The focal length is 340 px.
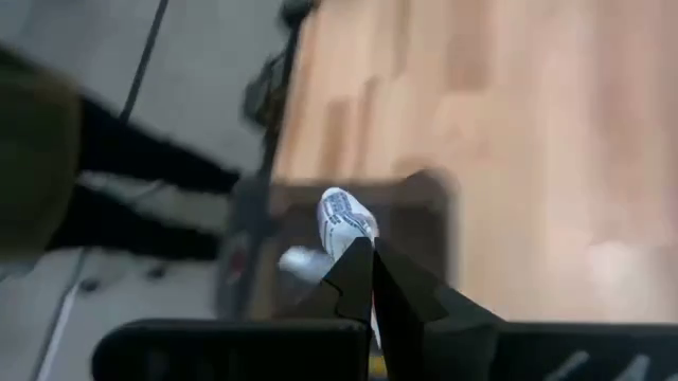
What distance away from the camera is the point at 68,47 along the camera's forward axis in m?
2.35

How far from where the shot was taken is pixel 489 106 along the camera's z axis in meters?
0.35

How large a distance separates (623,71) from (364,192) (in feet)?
0.86

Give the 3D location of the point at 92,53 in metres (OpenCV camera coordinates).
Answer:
(-1.608, -0.908, 2.221)

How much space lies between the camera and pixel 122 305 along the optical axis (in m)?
1.48

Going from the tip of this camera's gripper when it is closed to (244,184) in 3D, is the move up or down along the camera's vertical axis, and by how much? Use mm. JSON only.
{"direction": "up", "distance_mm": 26}

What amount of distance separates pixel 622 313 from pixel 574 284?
3.6cm

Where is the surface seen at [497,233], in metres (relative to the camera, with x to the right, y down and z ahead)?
(0.143, 0.037, 0.310)

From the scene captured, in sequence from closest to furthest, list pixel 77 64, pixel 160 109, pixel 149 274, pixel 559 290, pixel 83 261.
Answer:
pixel 559 290 → pixel 149 274 → pixel 83 261 → pixel 160 109 → pixel 77 64

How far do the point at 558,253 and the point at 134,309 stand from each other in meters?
1.64

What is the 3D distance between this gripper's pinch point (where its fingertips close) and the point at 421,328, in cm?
5.0

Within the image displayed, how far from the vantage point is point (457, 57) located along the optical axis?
373 mm

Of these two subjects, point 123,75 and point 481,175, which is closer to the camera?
point 481,175

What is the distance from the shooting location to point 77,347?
148.8 centimetres

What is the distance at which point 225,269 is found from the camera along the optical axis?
308 mm

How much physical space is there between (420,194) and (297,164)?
147 mm

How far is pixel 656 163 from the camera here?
0.28 metres

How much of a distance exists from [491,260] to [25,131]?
2.517ft

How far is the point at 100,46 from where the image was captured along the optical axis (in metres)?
2.22

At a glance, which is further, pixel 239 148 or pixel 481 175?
pixel 239 148

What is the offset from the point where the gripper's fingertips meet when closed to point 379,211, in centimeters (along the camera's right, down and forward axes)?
(3.1, 0.0, 24.3)

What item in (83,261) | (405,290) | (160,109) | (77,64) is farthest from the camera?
(77,64)

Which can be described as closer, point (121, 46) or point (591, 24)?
point (591, 24)

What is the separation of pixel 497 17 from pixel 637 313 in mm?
309

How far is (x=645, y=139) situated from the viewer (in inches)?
11.48

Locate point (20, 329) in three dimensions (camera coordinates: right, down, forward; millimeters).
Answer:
(-1526, 656, 1636)

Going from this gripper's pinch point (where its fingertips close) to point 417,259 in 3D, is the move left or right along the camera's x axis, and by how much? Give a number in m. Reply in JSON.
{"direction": "right", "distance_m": 0.064}
